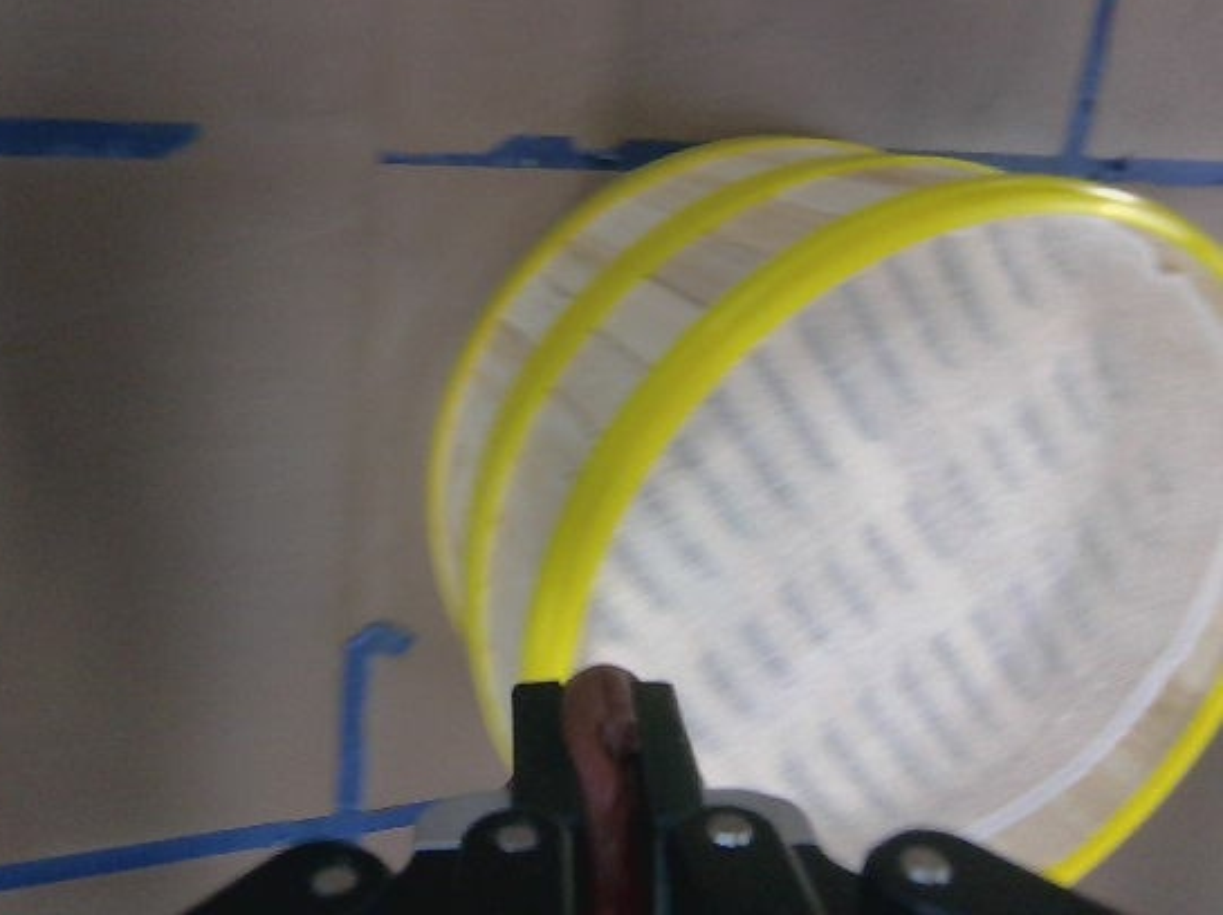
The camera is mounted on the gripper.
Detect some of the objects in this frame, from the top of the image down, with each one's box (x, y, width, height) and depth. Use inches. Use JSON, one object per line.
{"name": "blue tape", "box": [379, 135, 844, 51], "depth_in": 12.3}
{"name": "yellow white mesh basket", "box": [429, 139, 794, 742], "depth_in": 11.1}
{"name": "blue tape", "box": [337, 621, 78, 193], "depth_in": 13.7}

